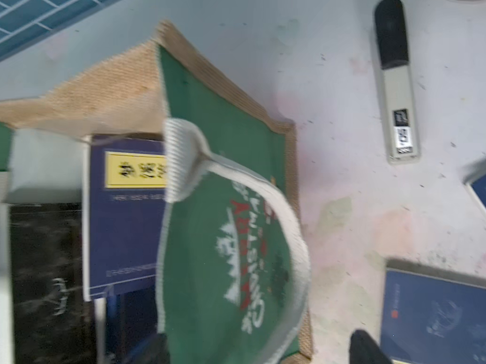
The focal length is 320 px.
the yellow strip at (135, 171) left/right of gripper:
Left.
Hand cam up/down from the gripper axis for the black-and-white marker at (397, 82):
Up.
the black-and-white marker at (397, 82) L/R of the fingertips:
Right.
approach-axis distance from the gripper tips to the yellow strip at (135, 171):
0.19 metres.
